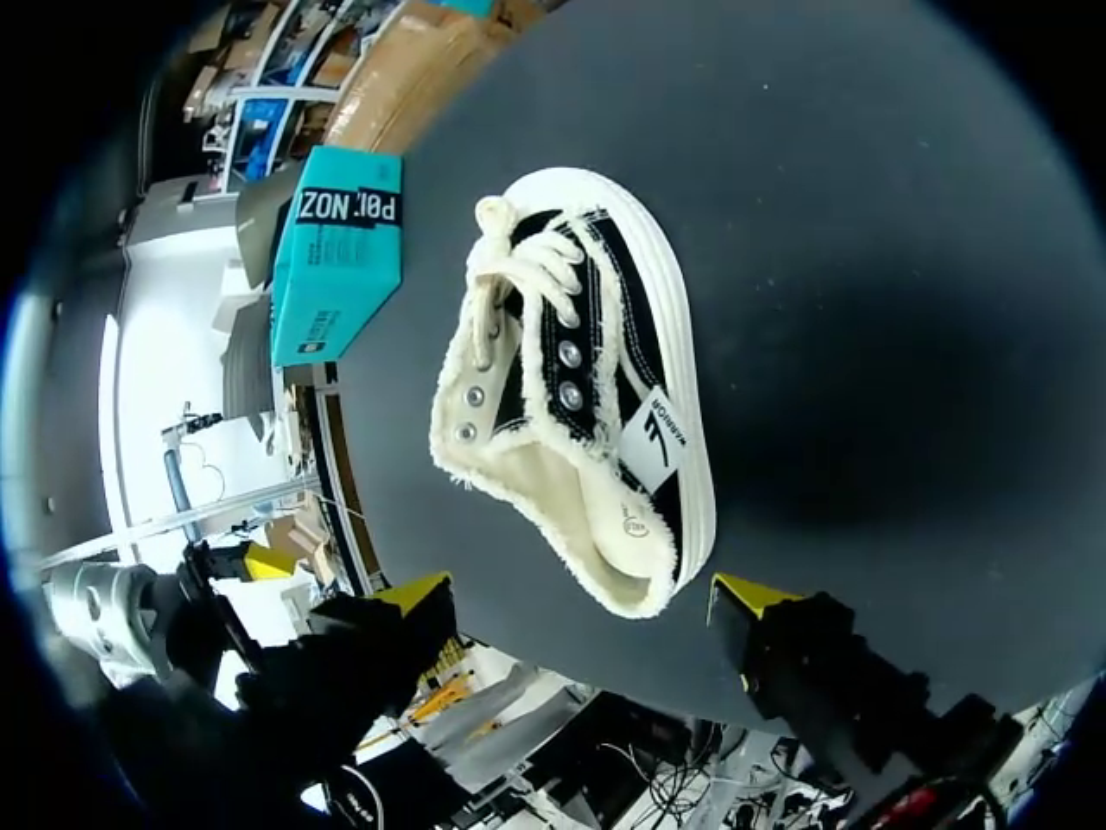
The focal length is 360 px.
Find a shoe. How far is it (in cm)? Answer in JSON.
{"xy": [565, 415], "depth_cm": 12.6}
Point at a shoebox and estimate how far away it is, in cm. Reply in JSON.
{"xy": [336, 268], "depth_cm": 30.6}
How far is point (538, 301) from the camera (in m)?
0.135
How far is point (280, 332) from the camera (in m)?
0.368
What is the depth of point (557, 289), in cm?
13.6
